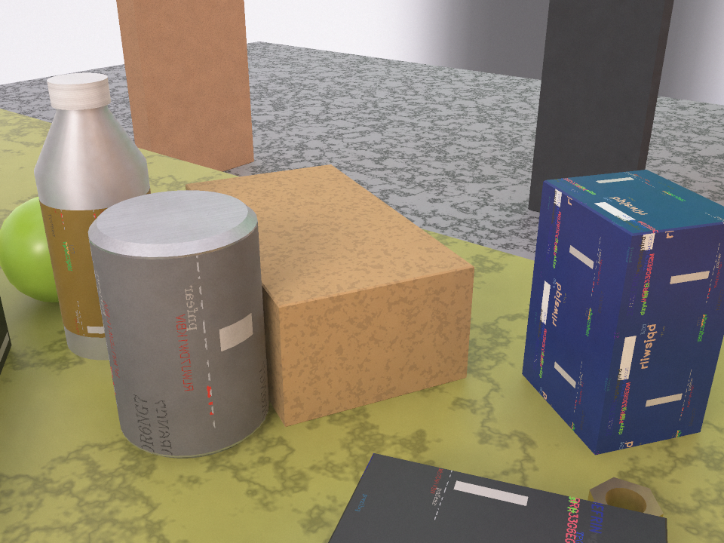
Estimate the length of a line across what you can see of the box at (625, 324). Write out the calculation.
Physical size ≈ 13.9 cm
Edges: (612, 451), (643, 169)
Apparent size = √((643 − 612)² + (451 − 169)²) = 284 px
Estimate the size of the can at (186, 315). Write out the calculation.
Physical size ≈ 12.5 cm
Edges: (166, 191), (210, 454)
Apparent size = √((210 − 166)² + (454 − 191)²) = 267 px
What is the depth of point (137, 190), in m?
0.407
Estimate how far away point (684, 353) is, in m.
0.345
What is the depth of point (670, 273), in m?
0.322
